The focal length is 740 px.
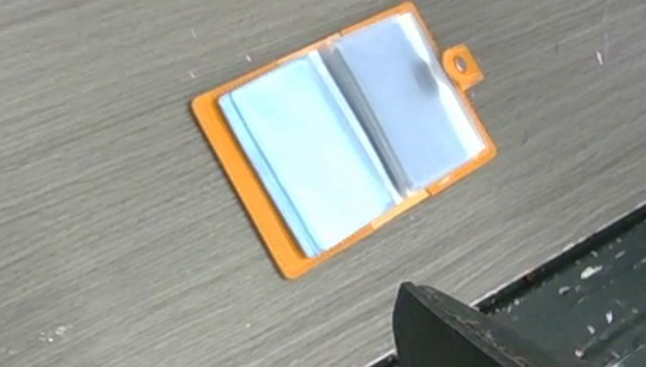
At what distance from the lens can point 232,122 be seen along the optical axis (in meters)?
0.372

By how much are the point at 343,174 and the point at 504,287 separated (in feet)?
0.394

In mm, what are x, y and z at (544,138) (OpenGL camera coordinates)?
(131, 27, -481)

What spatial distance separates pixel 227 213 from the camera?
36.8 cm

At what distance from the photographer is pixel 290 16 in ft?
1.365

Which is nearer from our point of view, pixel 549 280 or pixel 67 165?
pixel 67 165

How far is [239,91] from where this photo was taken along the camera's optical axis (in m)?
0.378

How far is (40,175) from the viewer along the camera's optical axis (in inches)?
12.91

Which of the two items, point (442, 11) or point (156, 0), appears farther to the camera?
point (442, 11)

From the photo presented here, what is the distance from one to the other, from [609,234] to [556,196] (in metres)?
0.047

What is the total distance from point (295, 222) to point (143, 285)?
0.273 ft

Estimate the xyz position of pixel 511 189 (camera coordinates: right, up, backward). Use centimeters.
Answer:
(10.7, -0.4, -45.9)

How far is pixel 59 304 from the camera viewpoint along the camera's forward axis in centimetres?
31.8

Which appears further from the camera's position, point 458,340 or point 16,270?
point 16,270

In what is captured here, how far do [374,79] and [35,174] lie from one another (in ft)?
0.624

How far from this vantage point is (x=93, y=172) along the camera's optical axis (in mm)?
341

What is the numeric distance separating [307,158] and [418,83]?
87 mm

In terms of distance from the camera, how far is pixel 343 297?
38.8cm

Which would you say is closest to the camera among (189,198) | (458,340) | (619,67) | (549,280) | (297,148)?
(458,340)

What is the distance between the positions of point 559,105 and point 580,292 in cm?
11.6

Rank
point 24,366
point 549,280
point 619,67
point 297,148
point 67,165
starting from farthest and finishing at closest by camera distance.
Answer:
point 619,67
point 549,280
point 297,148
point 67,165
point 24,366

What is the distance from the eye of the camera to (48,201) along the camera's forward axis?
1.073 feet

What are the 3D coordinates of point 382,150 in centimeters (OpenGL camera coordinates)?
(3.0, 1.8, -41.0)
